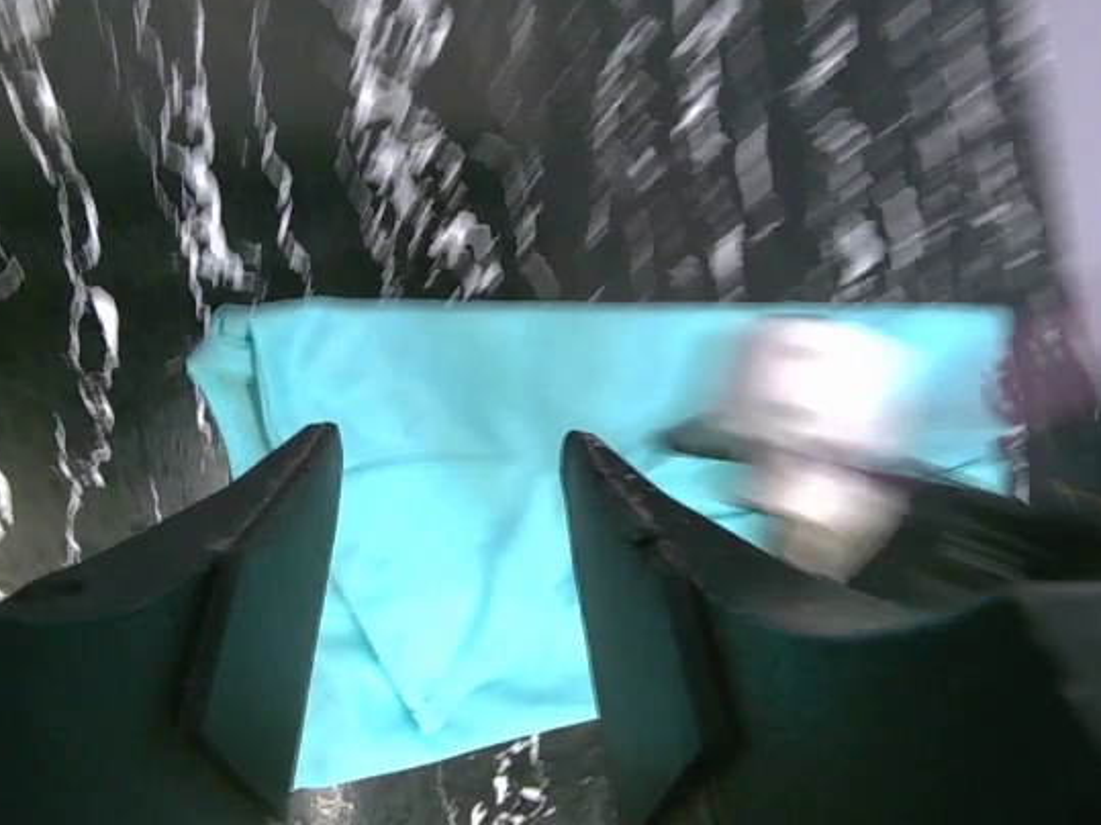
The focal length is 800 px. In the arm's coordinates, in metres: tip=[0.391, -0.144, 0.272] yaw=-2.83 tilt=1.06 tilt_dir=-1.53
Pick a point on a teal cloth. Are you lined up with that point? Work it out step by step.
Teal cloth: pixel (450, 650)
Spot straight below the gripper: (222, 442)
Error right in the image ≈ 0.120 m
Error up in the image ≈ -0.107 m
Image right, in the arm's axes = (cos(yaw), sin(yaw)) = (cos(-2.83), sin(-2.83)) = (-0.952, -0.307)
Image up, in the arm's axes = (-sin(yaw), cos(yaw)) = (0.307, -0.952)
Move = error right * image right + error up * image up = 0.120 * (-0.952, -0.307) + (-0.107) * (0.307, -0.952) = (-0.147, 0.065) m
New position = tip + move = (0.391, -0.144) + (-0.147, 0.065) = (0.244, -0.079) m
Distance to move = sqrt((-0.147)^2 + 0.065^2) = 0.161 m
Lined up (within 0.02 m)? 0.161 >= 0.02, so no
